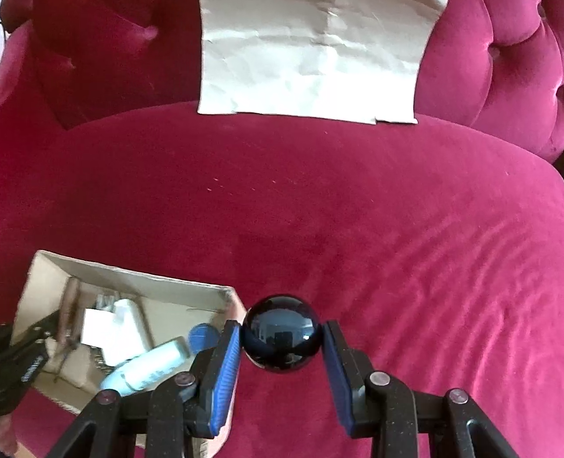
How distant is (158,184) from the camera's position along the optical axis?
0.292 m

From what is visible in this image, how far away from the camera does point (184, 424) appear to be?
5.5cm

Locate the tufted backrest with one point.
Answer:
(507, 42)

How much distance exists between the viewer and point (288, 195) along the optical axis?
276 millimetres

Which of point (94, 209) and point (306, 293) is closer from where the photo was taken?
point (306, 293)

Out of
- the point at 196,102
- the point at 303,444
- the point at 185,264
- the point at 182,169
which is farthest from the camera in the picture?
the point at 196,102

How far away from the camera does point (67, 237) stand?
26.4 cm

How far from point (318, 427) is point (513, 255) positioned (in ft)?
0.942

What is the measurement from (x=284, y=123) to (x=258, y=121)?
34 mm

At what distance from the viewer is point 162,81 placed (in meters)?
0.357

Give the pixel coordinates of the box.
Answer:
(182, 292)

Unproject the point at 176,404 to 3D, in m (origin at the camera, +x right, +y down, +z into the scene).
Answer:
(-0.031, 0.049, 0.061)

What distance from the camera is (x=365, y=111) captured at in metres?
0.334

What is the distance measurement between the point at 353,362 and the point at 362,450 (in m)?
0.156

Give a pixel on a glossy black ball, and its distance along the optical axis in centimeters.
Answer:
(281, 338), 10.5 centimeters

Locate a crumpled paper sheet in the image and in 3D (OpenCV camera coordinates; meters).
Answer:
[310,47], at (0.037, -0.249, 0.304)

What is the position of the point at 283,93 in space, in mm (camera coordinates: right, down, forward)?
(2, -187, 339)

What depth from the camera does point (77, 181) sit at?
1.021ft

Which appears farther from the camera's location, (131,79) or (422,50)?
(131,79)

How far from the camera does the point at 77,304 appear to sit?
219mm

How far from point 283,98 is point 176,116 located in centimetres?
15.8
